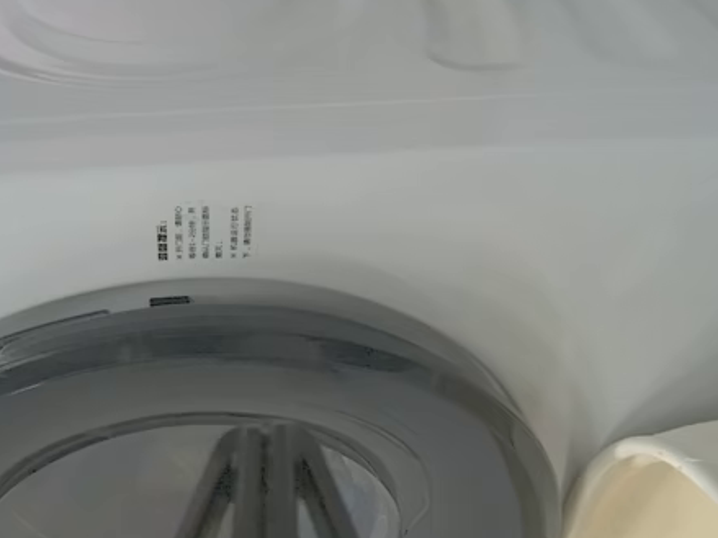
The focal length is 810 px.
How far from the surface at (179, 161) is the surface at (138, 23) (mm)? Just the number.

166

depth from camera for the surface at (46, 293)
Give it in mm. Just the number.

389

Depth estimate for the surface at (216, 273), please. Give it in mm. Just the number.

402

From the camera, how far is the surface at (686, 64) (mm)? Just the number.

491

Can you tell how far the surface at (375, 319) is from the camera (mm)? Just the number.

420

